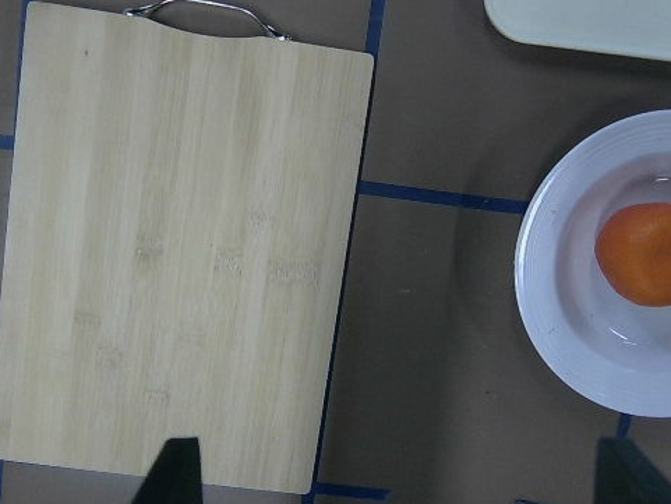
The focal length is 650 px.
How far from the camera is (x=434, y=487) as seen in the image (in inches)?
20.58

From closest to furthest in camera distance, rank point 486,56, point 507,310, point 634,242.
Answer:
point 634,242 < point 486,56 < point 507,310

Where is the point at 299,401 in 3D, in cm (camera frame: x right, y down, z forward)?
(-2.7, 11.3, 49.4)

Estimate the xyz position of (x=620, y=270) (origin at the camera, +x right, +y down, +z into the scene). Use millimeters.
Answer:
(197, 13, 446)

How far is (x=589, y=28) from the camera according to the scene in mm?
462

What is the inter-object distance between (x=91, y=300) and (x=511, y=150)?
0.330 m

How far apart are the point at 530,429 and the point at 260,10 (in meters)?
0.382

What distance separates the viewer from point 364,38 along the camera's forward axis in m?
0.460

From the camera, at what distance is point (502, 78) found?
1.536 feet

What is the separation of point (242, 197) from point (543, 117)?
230 mm

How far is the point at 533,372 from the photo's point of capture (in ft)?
1.674

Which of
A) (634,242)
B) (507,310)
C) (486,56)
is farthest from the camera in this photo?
(507,310)

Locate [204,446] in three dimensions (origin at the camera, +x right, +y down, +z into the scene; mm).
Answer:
(-99, 147, 497)

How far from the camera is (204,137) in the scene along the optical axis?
18.02 inches

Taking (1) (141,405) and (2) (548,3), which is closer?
(2) (548,3)

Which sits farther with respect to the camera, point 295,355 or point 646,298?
point 295,355

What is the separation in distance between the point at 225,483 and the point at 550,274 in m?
0.292

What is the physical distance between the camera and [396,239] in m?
0.487

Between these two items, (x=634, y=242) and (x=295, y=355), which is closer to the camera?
(x=634, y=242)

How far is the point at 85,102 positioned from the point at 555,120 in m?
0.341

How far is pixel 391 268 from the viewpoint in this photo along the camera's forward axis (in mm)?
491

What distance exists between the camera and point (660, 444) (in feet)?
1.723

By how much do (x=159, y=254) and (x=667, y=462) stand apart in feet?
1.430
